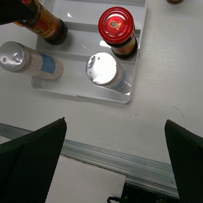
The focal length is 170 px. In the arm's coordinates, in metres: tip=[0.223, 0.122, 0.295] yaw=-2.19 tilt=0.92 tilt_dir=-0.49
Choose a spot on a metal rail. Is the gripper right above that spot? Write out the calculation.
Metal rail: at (113, 154)
Where the gripper would land: (139, 112)
Offset right in the image ≈ -0.069 m
Offset up in the image ≈ -0.113 m
Image right, in the arm's axes = (cos(yaw), sin(yaw)) = (cos(-2.19), sin(-2.19)) = (-0.580, -0.814)
Image up, in the arm's axes = (-sin(yaw), cos(yaw)) = (0.814, -0.580)
Move = offset right · image right + offset up · image up = -0.069 · (-0.580, -0.814) + (-0.113) · (0.814, -0.580) = (-0.052, 0.122) m
New position = tip + move = (0.223, 0.122) + (-0.052, 0.122) = (0.171, 0.244) m
Length of the move = √((-0.052)² + 0.122²) = 0.133 m
Lined up (within 0.02 m)? 0.133 ≥ 0.02, so no
